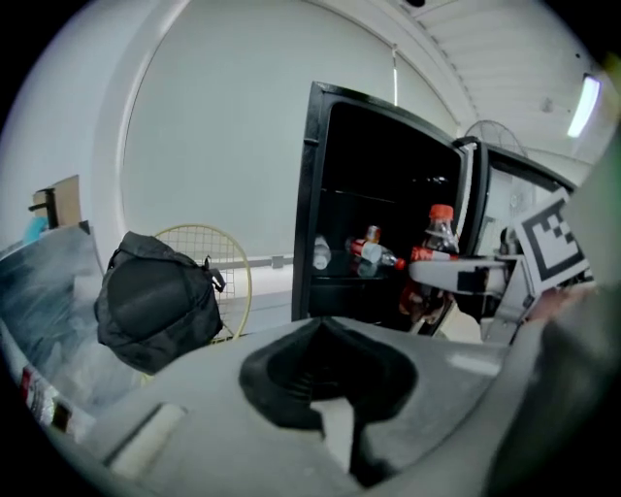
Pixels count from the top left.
Estimate the distance between the camera and the point at 436,136. [cm]
Answer:
20.9 centimeters.
Looking at this photo, is the point at 304,263 or the point at 344,223 farther from where the picture was taken?
Answer:
The point at 344,223.
Am I right that the point at 270,269 is closer to the camera than the point at 297,261, or not?
Answer:
No.
Depth reading at the point at 301,314? [cm]
Answer:
28.6 centimeters.
how far away is the point at 295,207 from the camera in this shot
[cm]
Answer:
83.5 centimeters.
